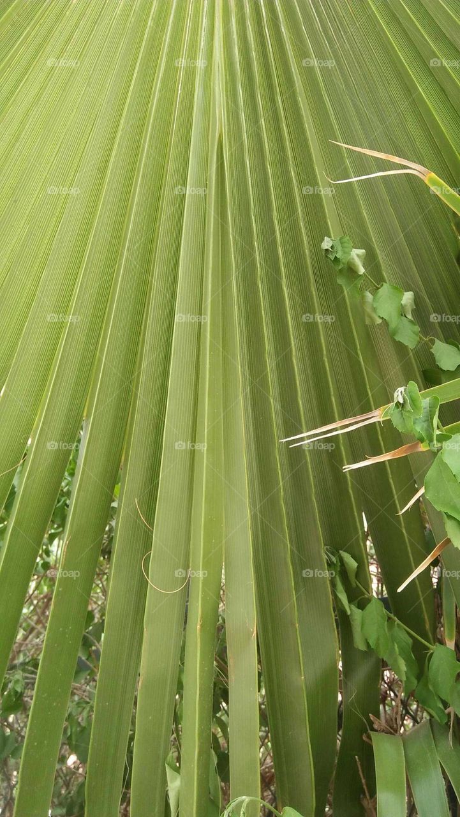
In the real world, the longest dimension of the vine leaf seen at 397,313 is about 5 centimetres.
